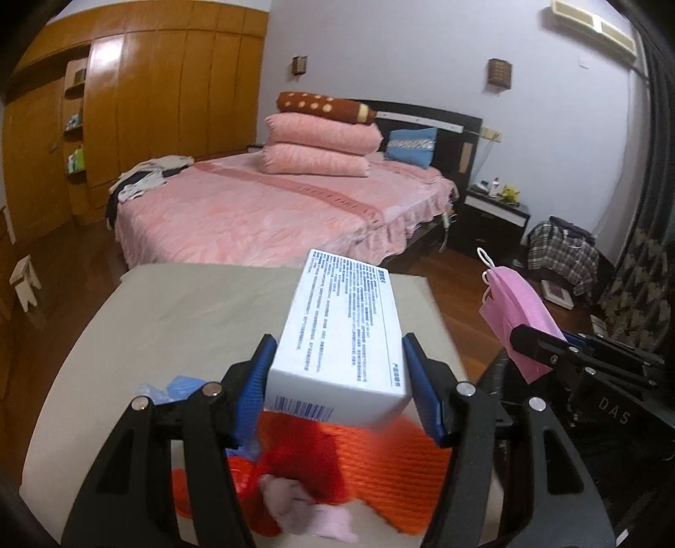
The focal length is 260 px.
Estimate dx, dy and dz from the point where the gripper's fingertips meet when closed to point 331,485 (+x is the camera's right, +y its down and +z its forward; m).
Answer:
(-0.006, 0.123, 0.019)

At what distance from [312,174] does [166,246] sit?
0.927 meters

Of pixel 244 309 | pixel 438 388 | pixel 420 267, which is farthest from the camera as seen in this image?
pixel 420 267

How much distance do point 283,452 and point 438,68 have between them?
248.9cm

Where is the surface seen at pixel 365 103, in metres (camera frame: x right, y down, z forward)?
(0.246, -1.633, 2.032)

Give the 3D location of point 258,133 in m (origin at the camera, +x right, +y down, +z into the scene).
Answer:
(-1.118, -1.987, 3.071)

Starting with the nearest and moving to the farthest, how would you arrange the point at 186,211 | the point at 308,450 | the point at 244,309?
the point at 308,450
the point at 244,309
the point at 186,211

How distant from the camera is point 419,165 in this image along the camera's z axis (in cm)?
171.0

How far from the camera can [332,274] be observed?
14.6 cm

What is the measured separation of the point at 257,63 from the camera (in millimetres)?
2473

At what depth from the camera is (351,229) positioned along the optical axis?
0.837m

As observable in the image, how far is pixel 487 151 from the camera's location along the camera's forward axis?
164.3cm

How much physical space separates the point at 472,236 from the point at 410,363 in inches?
72.51

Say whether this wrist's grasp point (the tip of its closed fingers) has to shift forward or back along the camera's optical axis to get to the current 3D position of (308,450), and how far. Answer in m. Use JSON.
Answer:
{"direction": "forward", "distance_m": 0.036}

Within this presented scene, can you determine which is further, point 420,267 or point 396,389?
point 420,267

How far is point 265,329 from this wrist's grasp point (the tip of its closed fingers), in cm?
23.2

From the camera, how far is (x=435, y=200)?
1.447m

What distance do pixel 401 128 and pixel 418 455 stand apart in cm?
230.1

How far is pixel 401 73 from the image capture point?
68.42 inches

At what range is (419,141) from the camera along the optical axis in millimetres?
1719

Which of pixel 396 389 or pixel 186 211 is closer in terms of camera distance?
pixel 396 389

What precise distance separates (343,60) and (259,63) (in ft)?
4.604

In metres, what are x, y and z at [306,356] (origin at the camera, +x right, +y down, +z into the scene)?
(-0.012, 0.029, 0.090)

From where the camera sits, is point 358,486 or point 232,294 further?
point 232,294

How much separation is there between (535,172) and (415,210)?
4.117ft

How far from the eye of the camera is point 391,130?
6.514 ft

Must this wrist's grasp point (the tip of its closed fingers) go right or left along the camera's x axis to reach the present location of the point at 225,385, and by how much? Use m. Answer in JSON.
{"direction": "left", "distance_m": 0.037}
